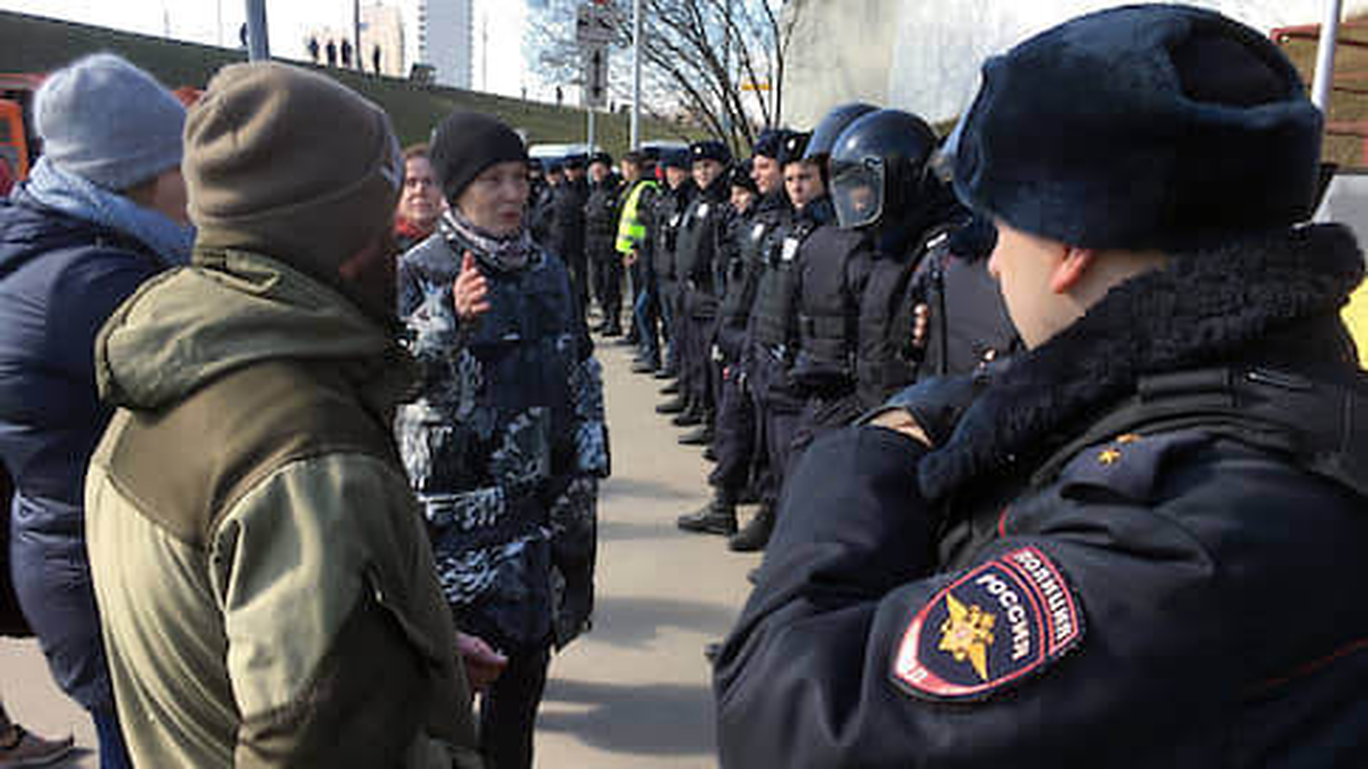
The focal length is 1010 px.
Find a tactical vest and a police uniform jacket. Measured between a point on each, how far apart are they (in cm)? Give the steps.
Tactical vest: pixel (888, 326), depth: about 274.7 cm
Police uniform jacket: pixel (747, 267), depth: about 404.3 cm
Offset across the image: about 43.5 cm
Depth offset = 404.3 - 274.7 = 129.6 cm
Total distance = sqrt(offset across the image^2 + depth offset^2) = sqrt(43.5^2 + 129.6^2) = 136.7 cm
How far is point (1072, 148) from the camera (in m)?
0.983
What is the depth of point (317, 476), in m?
1.112
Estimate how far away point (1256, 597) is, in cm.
89.4
